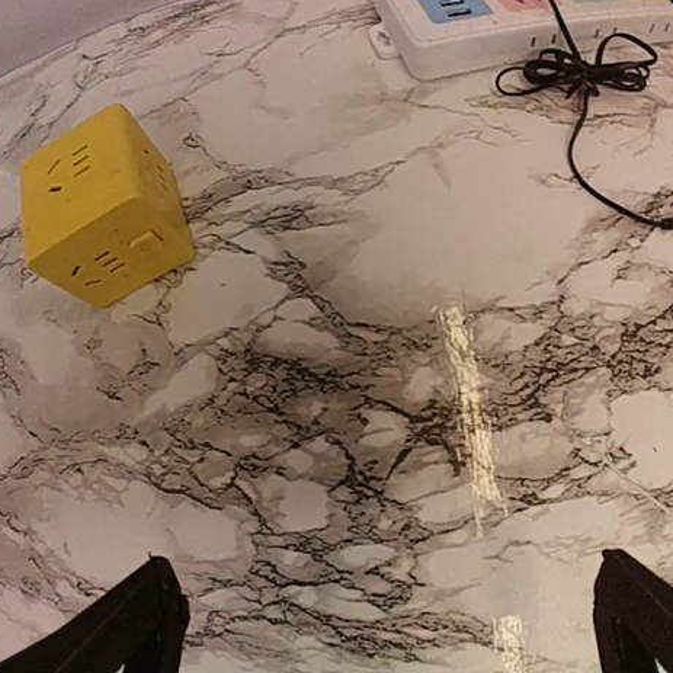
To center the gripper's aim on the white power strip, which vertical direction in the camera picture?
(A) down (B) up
B
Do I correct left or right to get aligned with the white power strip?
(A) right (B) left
A
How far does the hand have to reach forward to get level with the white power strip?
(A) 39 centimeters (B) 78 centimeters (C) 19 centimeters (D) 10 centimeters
C
